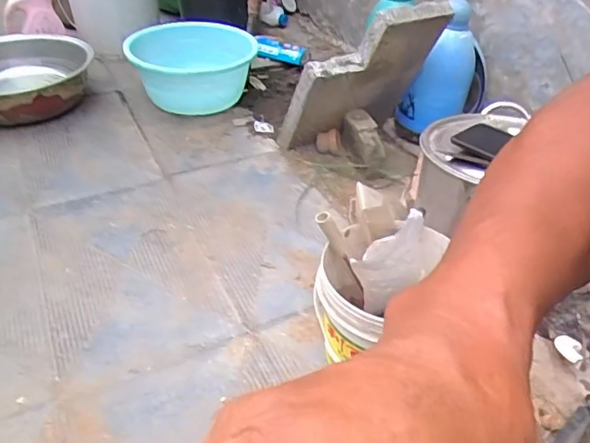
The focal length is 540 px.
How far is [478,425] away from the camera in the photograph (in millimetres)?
129

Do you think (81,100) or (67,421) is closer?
(67,421)

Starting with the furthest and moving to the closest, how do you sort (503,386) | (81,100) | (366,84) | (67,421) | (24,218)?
(81,100) > (366,84) > (24,218) > (67,421) > (503,386)

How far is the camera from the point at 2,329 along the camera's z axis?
0.835m

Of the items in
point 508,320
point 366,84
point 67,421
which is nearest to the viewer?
point 508,320

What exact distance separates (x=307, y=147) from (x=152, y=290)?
57.2 centimetres

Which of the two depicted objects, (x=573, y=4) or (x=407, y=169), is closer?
(x=573, y=4)

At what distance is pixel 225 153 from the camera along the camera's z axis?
1269 millimetres

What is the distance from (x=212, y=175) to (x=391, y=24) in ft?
1.606

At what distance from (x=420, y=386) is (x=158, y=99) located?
1.283m

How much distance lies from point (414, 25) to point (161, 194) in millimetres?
615

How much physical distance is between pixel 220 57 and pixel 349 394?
4.676 feet

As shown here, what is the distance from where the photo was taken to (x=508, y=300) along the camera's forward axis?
170mm

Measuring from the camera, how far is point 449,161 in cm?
82.2

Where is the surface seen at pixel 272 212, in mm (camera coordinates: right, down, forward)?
(-46, -19, 1129)

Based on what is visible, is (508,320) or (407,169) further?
(407,169)

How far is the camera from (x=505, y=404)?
13.8 cm

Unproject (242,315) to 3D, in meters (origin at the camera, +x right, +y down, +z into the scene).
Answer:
(-0.087, 0.156, 0.893)

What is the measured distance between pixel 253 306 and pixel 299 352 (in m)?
0.118

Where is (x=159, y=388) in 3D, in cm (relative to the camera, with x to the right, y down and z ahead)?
(-19.6, 24.1, 77.7)

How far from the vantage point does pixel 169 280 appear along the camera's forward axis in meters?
0.953

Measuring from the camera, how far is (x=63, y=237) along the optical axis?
990mm

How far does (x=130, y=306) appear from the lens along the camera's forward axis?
893 mm
